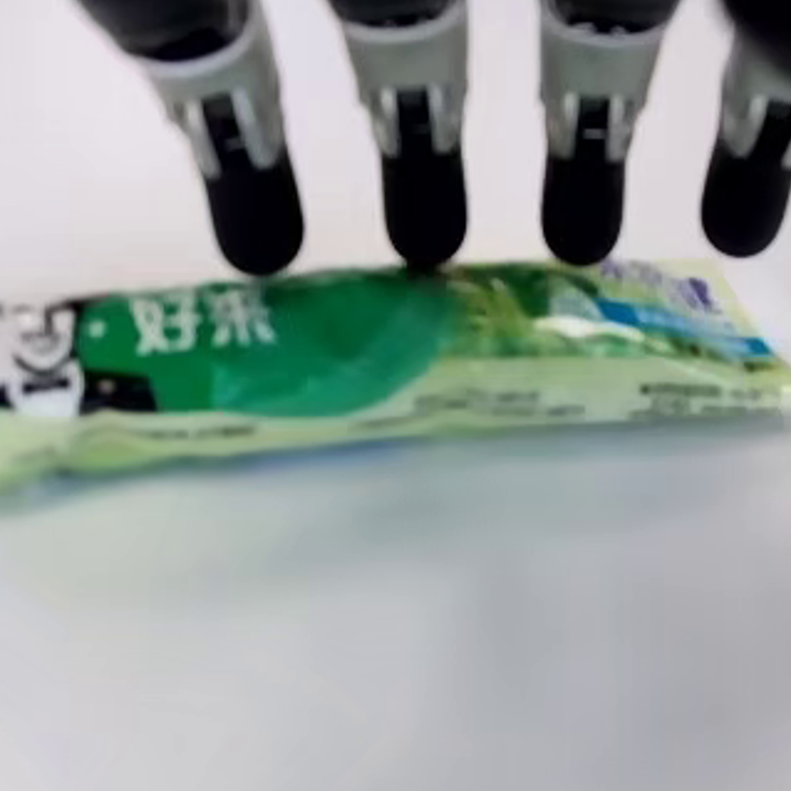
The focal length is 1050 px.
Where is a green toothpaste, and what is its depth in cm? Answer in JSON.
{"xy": [95, 385], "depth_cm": 14.3}
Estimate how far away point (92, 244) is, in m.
0.20
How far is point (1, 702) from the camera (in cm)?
13.1
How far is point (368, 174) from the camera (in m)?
0.24
